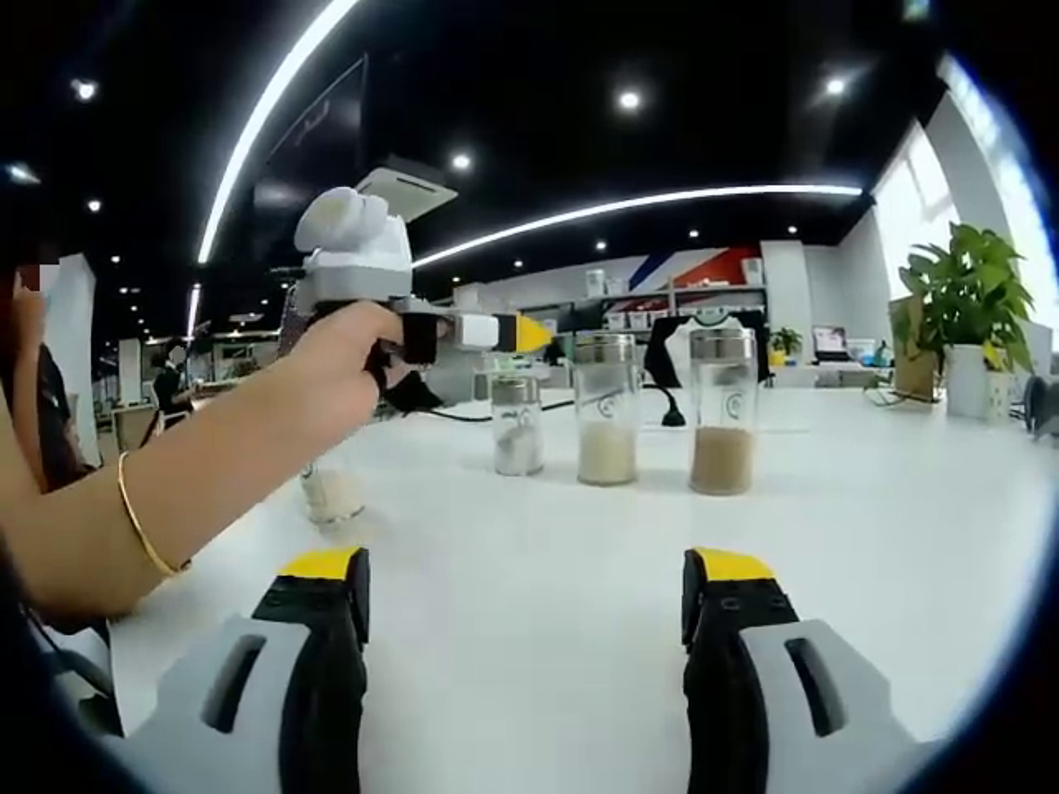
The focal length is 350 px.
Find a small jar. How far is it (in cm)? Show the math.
Location: (604, 356)
Edges: (606, 334), (606, 483)
Span in the image = 483 - 334 = 149 px
Physical span ≈ 11.8 cm
Depth = focal length × physical span / span in the image = 350 × 11.8 / 149 = 27.7 cm
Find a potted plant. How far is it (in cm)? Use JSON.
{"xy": [785, 339], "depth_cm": 234.1}
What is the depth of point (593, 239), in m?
5.115
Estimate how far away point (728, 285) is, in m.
4.135
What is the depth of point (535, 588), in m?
0.147
